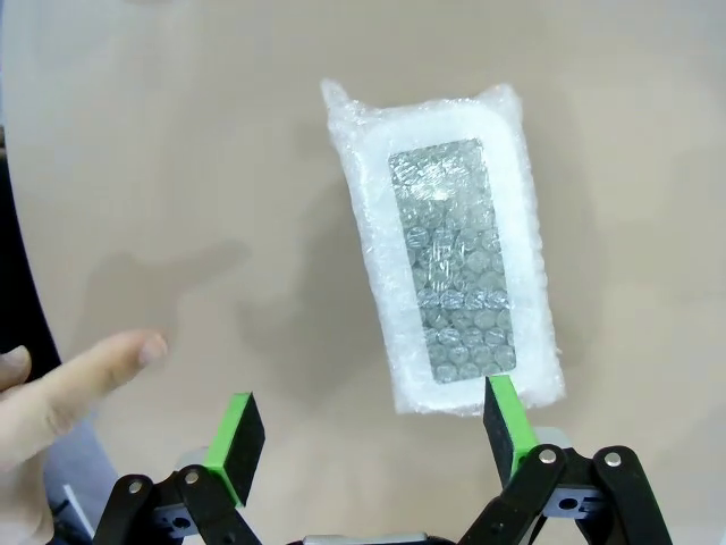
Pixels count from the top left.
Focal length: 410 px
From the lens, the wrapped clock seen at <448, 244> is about 174 mm away.
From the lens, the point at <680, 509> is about 257 mm away.
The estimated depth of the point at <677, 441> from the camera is 242 mm.
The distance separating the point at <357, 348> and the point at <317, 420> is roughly 62 mm.
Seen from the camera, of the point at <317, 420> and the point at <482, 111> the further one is the point at <317, 420>.
